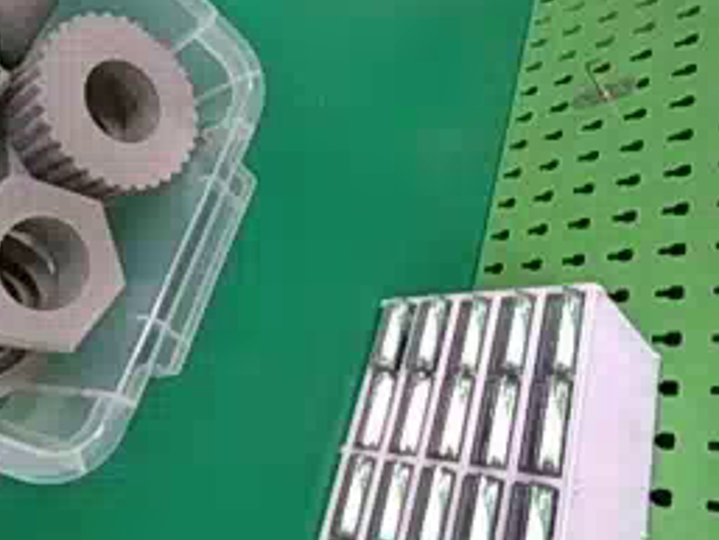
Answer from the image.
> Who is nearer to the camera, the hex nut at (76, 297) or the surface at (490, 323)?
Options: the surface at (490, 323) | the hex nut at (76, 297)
the hex nut at (76, 297)
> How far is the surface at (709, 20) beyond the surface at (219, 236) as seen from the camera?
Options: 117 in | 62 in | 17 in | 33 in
17 in
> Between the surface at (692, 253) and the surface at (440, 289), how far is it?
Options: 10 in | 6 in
10 in
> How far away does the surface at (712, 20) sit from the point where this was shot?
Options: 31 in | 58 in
31 in
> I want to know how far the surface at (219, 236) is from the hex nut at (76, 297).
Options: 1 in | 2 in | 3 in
3 in
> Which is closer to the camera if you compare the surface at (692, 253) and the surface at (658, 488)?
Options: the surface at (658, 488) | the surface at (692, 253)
the surface at (658, 488)
